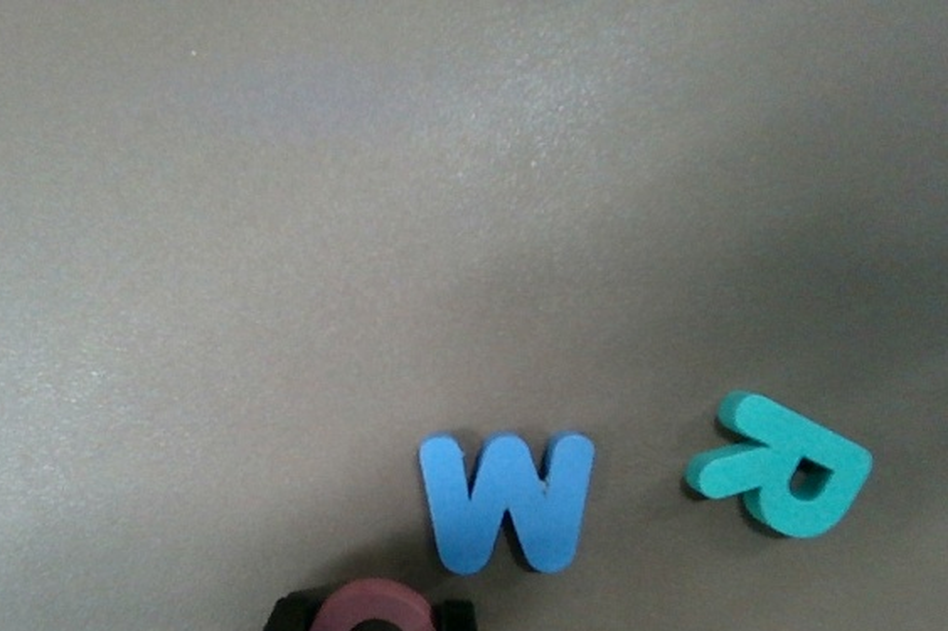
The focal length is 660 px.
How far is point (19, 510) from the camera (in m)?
0.153
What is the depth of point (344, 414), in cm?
15.0
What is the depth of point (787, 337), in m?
0.147
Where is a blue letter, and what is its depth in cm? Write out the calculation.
Position in the image: (546, 509)
Endpoints: (429, 505), (584, 501)
Apparent size = √((584 − 429)² + (505 − 501)²) = 155 px
Actual size ≈ 3.4 cm
Depth = focal length × actual size / apparent size = 660 × 3.4 / 155 = 14.5 cm
